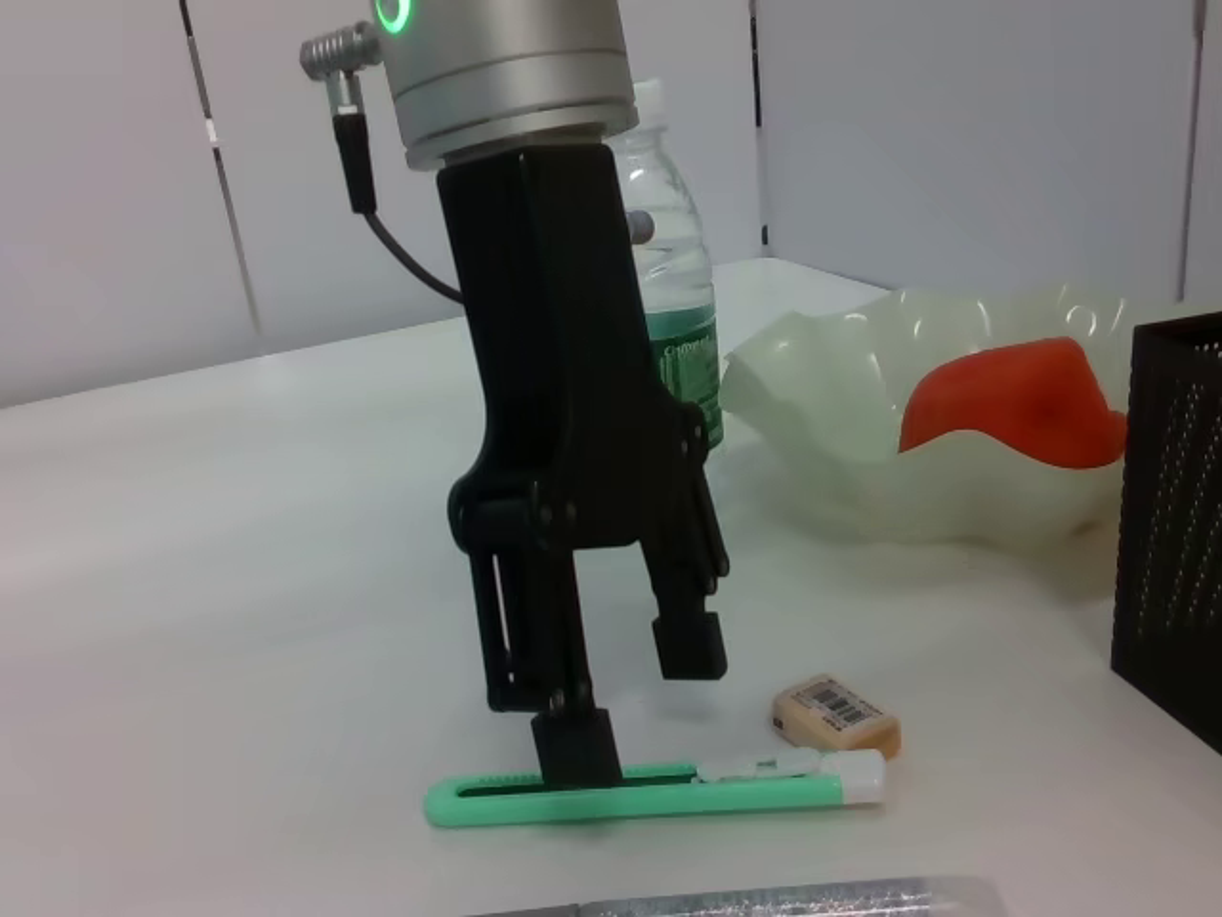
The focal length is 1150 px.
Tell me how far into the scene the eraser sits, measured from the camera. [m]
0.336 meters.
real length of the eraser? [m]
0.037 meters.
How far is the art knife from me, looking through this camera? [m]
0.320 meters.
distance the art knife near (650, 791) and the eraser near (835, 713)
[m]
0.059 meters.
